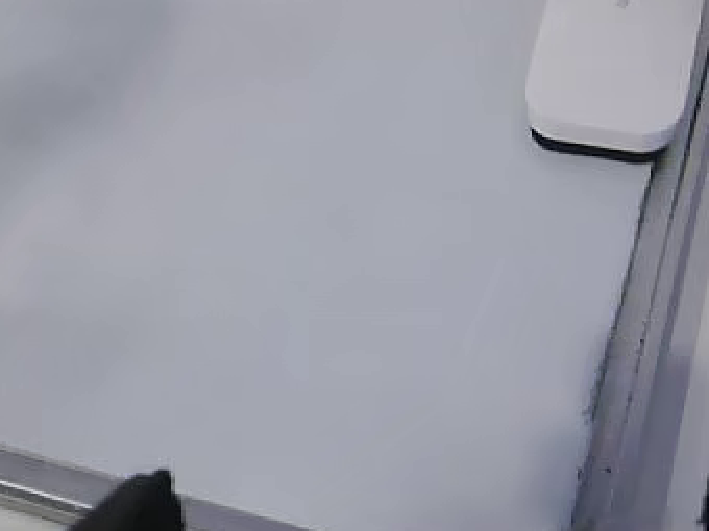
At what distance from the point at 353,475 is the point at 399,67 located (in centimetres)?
19.0

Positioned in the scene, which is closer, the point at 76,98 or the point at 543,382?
the point at 543,382

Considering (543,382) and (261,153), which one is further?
(261,153)

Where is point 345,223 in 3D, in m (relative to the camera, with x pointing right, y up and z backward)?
(-0.003, 0.016, -0.400)

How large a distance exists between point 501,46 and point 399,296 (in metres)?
0.14

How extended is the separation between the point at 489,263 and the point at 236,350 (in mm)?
98

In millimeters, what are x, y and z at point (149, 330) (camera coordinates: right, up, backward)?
(-74, -24, -381)

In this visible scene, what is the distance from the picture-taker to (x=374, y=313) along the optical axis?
1.229 ft

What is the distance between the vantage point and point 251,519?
331mm

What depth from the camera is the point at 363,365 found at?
1.188ft

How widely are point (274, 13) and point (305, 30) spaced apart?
1.9cm

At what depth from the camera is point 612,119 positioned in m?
0.38

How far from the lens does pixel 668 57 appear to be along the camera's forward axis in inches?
15.48

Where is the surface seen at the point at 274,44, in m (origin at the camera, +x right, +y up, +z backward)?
(-0.035, 0.097, -0.461)

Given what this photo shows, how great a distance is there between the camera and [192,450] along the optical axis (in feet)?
1.15

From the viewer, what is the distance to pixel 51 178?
429 mm

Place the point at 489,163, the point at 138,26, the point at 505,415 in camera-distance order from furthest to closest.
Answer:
the point at 138,26 → the point at 489,163 → the point at 505,415

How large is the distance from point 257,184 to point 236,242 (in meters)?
0.03

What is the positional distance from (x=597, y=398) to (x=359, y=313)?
3.66 inches

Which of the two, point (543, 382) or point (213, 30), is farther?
point (213, 30)

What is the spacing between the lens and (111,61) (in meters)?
0.47

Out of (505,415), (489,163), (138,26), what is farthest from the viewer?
(138,26)

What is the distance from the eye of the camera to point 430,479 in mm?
332
